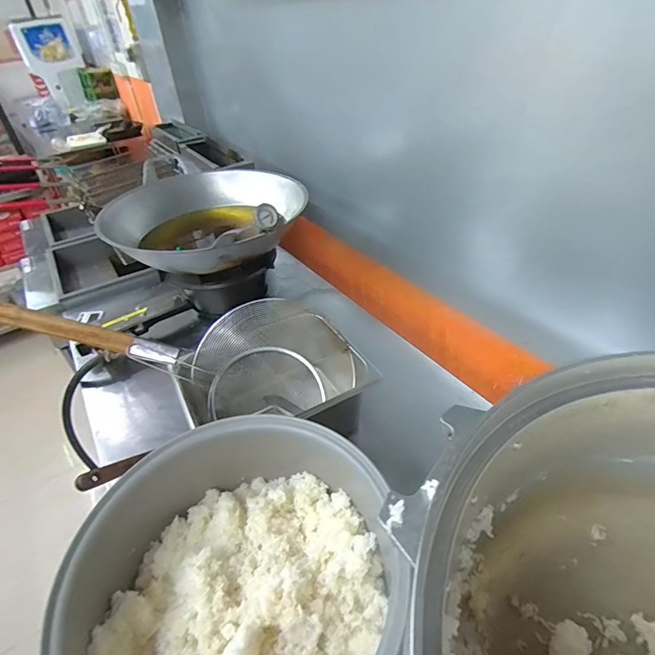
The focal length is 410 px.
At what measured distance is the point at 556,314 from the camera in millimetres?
1256

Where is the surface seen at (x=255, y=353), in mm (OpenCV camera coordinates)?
(-142, 51, 809)

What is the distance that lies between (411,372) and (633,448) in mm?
861

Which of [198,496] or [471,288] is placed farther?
[471,288]

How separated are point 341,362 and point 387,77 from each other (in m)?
0.887

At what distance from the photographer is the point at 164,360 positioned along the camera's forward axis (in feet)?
2.521

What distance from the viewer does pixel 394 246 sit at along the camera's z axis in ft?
4.764

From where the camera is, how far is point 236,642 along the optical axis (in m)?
0.414

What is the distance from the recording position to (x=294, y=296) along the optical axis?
1.180 metres

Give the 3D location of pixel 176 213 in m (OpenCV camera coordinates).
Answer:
(-0.436, -0.330, 1.182)

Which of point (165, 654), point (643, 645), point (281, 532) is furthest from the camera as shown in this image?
point (281, 532)

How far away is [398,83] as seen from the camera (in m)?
1.200

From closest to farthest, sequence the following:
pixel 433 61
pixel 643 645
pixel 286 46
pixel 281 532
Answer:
pixel 643 645, pixel 281 532, pixel 433 61, pixel 286 46

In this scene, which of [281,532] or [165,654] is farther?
[281,532]

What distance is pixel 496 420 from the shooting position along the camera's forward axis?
0.319 meters

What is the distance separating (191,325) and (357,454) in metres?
0.766

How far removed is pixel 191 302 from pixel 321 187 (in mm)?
630

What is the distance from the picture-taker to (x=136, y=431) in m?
0.886

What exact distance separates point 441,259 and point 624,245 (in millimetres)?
521

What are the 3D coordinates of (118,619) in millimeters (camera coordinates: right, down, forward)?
(-228, 319, 447)

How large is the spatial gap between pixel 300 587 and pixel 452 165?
1210mm

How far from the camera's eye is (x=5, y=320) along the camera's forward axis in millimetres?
684

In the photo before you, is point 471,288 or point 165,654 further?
point 471,288
